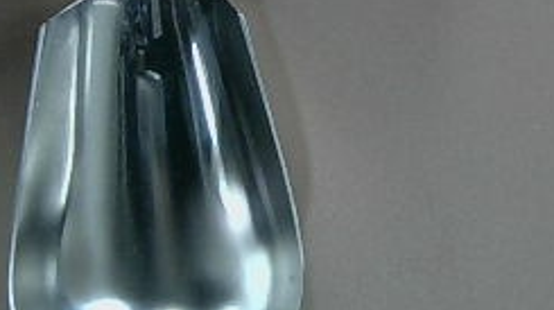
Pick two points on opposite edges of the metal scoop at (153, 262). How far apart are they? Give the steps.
Actual size ≈ 9.5 cm
Edges: (12, 262), (301, 262)
Apparent size = 301 − 12 = 289 px
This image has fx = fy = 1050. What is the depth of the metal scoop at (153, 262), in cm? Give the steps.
Distance = focal length × actual size ÷ apparent size = 1050 × 9.5 ÷ 289 = 34.5 cm
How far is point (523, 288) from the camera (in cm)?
38.7
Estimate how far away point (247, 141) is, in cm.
35.6
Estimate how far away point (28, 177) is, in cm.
34.8
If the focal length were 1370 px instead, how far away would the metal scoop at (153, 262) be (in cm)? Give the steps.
Distance = focal length × actual size ÷ apparent size = 1370 × 9.5 ÷ 289 = 45.0 cm
